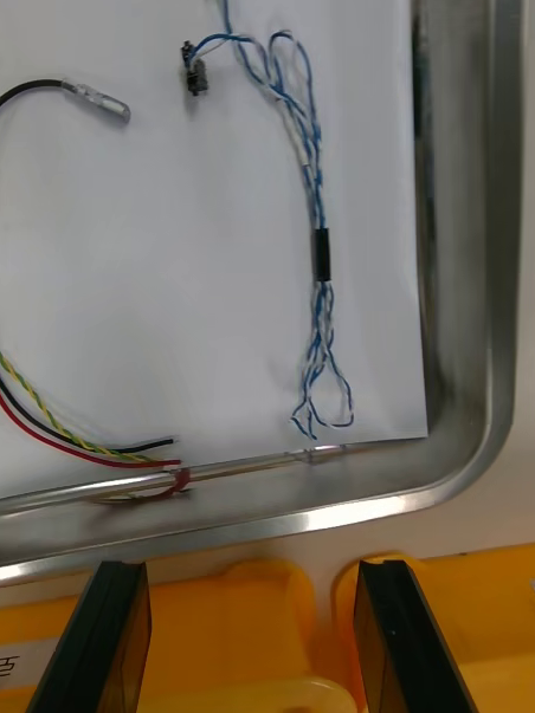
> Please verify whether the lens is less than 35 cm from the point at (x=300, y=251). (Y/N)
Y
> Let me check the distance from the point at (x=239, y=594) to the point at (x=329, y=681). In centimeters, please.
6.0
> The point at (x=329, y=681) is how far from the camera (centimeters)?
17.3
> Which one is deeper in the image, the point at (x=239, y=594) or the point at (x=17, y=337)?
point at (x=239, y=594)
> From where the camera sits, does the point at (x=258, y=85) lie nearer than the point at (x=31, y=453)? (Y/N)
Y
